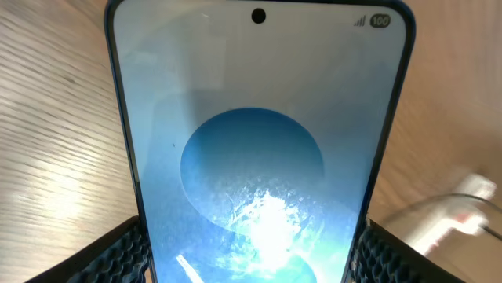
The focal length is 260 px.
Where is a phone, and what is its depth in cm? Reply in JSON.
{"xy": [259, 82], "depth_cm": 6.6}
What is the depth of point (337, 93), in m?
0.066
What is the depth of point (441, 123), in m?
0.321
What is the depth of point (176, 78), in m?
0.066
